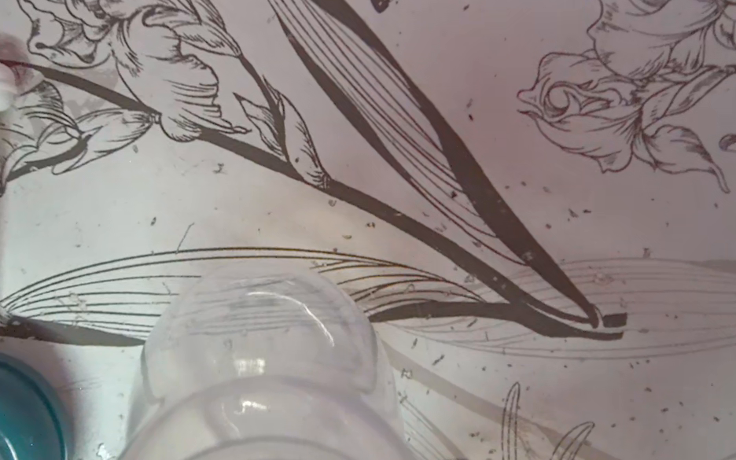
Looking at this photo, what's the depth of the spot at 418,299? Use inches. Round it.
I'd say 8 inches.
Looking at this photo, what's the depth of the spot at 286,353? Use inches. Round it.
I'd say 8 inches.
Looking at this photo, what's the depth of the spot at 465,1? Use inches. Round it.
I'd say 8 inches.
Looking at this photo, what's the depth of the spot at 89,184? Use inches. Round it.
I'd say 7 inches.
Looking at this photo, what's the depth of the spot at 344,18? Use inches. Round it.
I'd say 8 inches.
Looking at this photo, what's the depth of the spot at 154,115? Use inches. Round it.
I'd say 7 inches.
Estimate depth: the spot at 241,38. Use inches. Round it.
Approximately 7 inches.
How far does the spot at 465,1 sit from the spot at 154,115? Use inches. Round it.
It comes to 5 inches.
